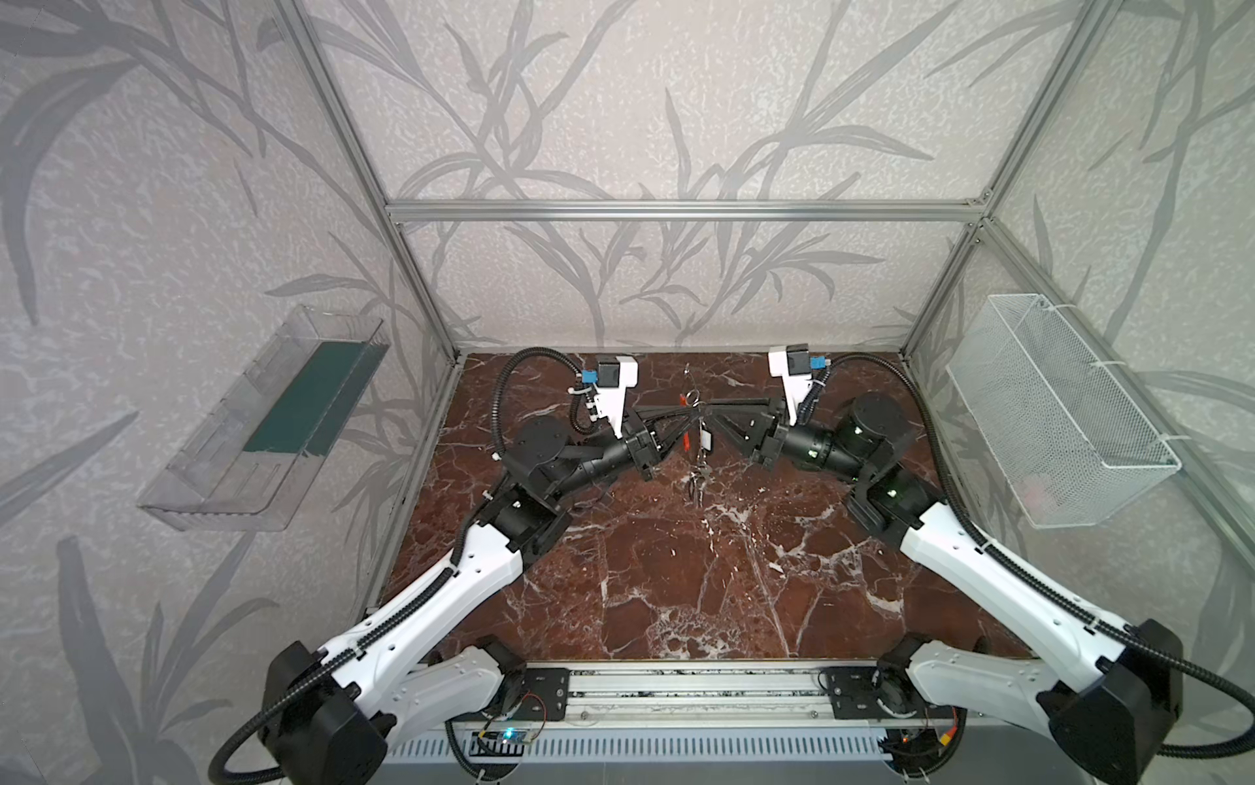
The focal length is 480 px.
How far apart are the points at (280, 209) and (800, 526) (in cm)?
102.9
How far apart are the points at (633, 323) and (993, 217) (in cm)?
80.1
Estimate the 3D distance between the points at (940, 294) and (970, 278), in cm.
7.3
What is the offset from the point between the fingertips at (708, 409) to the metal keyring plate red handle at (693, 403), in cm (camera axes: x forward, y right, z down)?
-1.2, -2.0, -0.8
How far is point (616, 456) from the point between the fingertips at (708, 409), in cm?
13.8
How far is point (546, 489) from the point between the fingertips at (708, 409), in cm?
22.8
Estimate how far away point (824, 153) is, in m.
0.914
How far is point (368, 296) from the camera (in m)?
0.950
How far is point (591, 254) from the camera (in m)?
1.076
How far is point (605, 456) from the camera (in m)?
0.568
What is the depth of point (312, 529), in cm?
79.7
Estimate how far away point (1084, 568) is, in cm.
77.6
